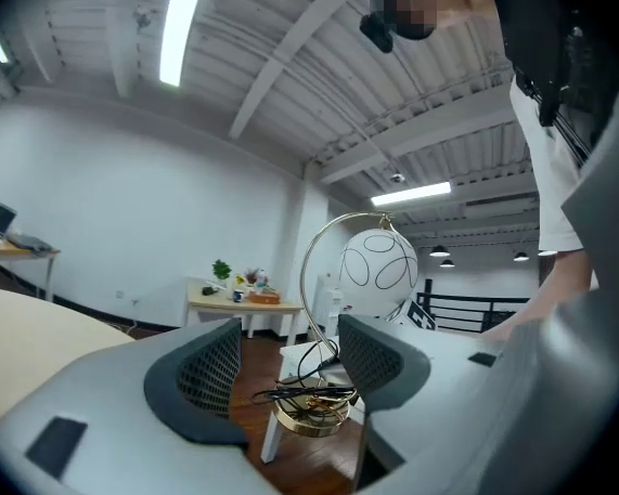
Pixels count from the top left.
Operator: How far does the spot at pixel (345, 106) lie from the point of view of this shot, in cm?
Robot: 158.1 cm
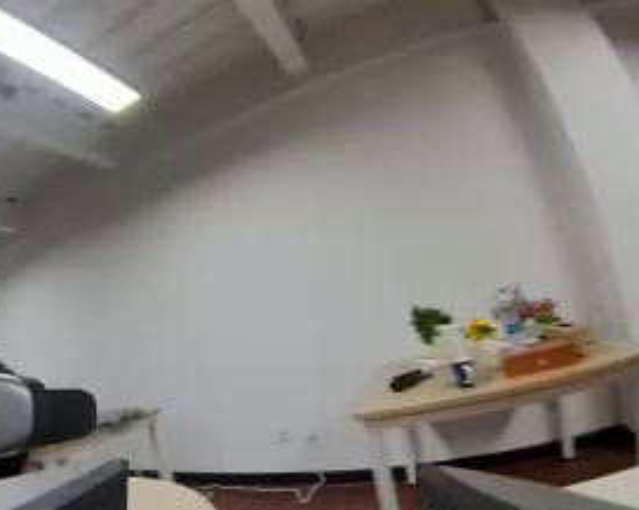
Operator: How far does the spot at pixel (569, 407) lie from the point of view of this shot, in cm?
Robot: 178.0 cm
